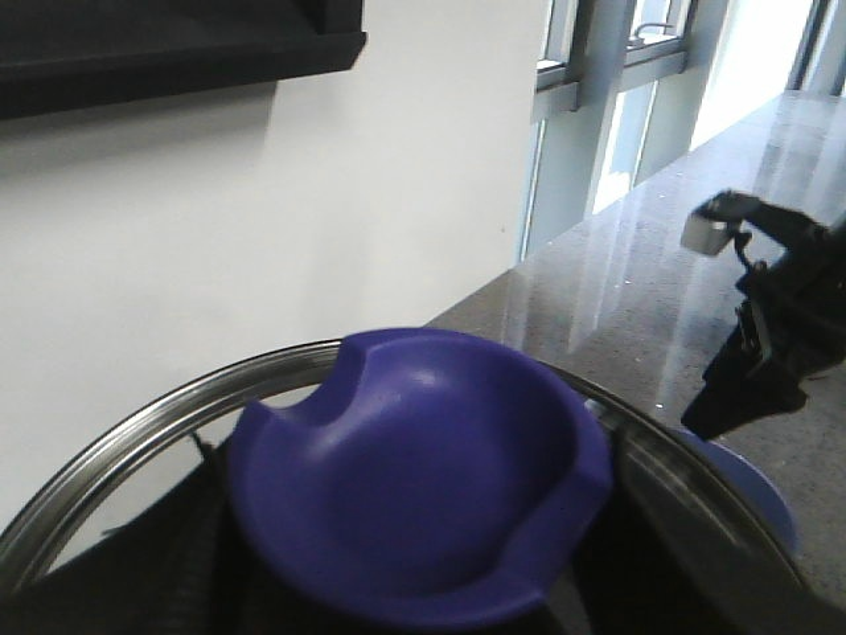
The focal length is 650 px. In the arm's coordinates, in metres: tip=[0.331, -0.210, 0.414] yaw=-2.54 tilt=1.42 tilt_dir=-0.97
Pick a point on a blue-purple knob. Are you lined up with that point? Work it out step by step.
Blue-purple knob: pixel (409, 476)
Spot straight below the gripper: (421, 476)
Gap right in the picture ~ -0.002 m
Gap up in the picture ~ -0.007 m
Picture right, in the arm's axes = (cos(yaw), sin(yaw)) = (cos(-2.54), sin(-2.54)) = (-0.824, -0.566)
Picture up, in the arm's axes = (-sin(yaw), cos(yaw)) = (0.566, -0.824)
Move = gap right * picture right + gap up * picture up = -0.002 * (-0.824, -0.566) + (-0.007) * (0.566, -0.824) = (-0.002, 0.007) m
New position = tip + move = (0.331, -0.210) + (-0.002, 0.007) = (0.329, -0.203) m
Length of the move = sqrt((-0.002)**2 + 0.007**2) = 0.007 m
Lined up (within 0.02 m)? 0.007 < 0.02, so yes
